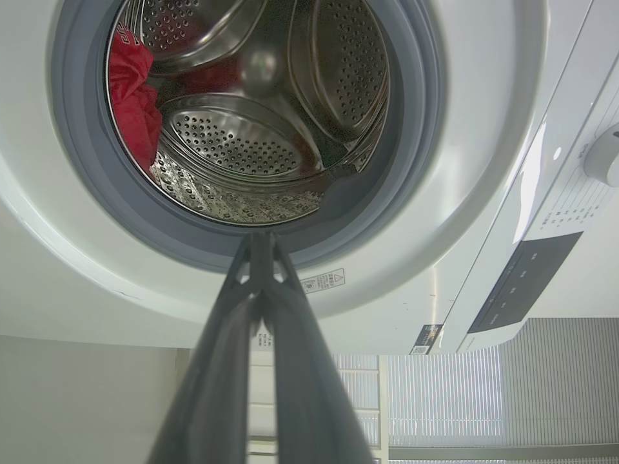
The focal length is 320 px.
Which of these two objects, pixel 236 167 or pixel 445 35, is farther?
pixel 236 167

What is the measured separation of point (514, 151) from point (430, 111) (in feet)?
0.270

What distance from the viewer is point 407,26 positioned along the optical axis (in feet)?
0.783

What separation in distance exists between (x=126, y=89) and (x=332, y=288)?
35.9cm

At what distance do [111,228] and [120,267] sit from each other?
0.176ft

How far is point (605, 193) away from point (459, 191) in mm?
154

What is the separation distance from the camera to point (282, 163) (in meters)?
0.705

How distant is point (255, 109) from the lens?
0.633 m

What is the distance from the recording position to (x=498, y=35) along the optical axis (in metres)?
0.244

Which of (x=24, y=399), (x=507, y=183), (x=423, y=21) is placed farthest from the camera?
(x=24, y=399)

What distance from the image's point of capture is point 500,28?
9.51 inches

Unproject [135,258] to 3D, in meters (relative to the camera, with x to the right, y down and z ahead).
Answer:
(-0.202, 0.031, 0.345)

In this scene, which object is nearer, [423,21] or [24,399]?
[423,21]

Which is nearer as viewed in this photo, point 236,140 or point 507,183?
point 507,183

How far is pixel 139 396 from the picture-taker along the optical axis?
1.032 meters

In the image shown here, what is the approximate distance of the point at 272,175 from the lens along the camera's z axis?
2.357ft

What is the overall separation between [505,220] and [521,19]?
0.172 m

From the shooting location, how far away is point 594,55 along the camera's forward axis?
0.808 ft

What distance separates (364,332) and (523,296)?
0.625 feet

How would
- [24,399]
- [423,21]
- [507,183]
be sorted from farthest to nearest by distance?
[24,399] → [507,183] → [423,21]

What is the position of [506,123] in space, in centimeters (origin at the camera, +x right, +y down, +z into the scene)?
(16.4, -9.1, 28.1)

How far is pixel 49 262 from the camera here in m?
0.321

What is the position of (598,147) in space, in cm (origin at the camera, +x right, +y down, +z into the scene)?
(25.1, -7.4, 29.5)
